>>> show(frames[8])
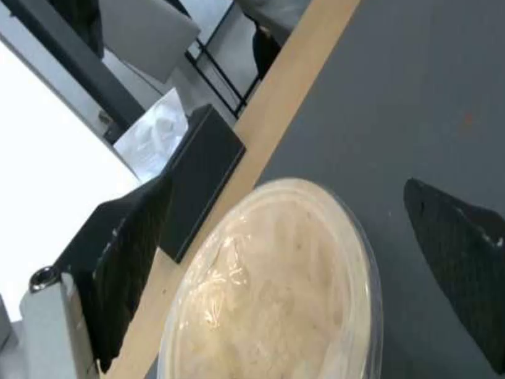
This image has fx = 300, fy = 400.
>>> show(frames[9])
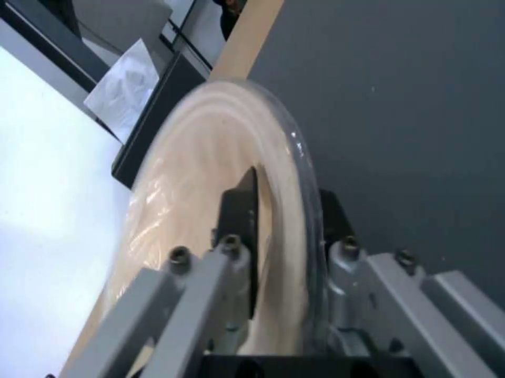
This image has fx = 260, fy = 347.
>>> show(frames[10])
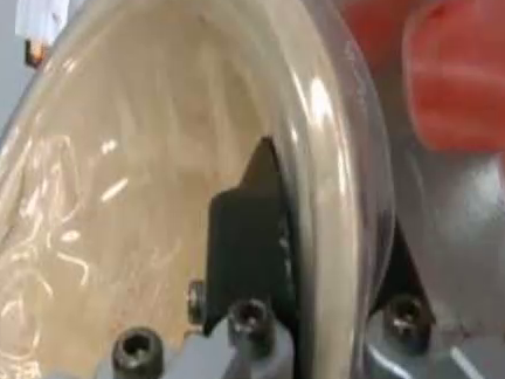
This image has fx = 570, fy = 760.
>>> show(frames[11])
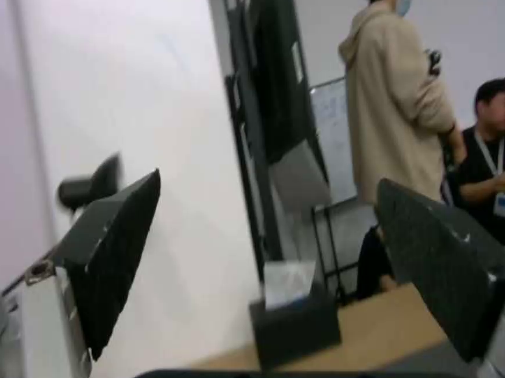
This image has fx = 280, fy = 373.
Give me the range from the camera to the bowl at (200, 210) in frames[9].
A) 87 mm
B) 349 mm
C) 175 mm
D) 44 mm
C)
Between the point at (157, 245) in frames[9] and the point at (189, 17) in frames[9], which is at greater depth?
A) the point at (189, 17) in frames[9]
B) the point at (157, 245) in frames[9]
A)
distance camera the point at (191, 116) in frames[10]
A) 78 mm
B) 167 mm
B)
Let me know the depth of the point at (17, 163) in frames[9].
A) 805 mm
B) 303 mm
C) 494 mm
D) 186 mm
C)
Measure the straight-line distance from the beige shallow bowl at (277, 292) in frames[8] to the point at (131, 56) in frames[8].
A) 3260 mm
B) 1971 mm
B)
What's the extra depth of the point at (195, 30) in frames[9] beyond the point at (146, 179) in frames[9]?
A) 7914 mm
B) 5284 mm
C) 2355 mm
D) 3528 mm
C)
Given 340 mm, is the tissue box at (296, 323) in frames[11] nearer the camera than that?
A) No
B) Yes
A)
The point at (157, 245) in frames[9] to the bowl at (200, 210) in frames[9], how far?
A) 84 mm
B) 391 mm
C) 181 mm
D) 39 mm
D)
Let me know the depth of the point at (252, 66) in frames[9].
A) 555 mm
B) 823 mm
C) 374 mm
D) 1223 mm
C)
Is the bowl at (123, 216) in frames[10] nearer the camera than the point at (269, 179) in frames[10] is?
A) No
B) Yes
A)
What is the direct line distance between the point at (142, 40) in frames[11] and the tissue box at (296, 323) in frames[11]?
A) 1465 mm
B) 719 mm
B)
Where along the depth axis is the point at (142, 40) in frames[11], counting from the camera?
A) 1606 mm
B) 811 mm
B)
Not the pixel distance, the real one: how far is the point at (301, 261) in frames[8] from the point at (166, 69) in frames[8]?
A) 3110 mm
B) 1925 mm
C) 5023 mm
B)
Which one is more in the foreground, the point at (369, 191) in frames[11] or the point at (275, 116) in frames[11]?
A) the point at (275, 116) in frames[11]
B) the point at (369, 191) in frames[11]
A)
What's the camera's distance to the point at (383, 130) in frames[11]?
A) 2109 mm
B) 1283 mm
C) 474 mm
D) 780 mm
B)
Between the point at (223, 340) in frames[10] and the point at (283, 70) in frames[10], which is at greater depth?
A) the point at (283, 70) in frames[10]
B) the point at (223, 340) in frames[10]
A)
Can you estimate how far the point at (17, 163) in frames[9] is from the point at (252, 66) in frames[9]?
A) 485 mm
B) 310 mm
A)
